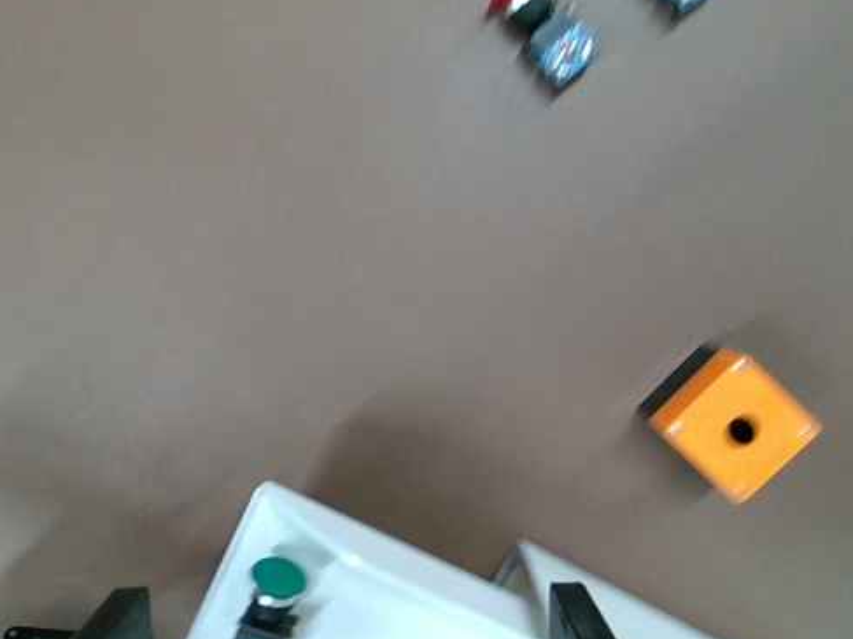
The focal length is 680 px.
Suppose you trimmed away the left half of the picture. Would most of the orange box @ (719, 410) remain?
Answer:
yes
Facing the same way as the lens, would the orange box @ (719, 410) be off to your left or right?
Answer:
right
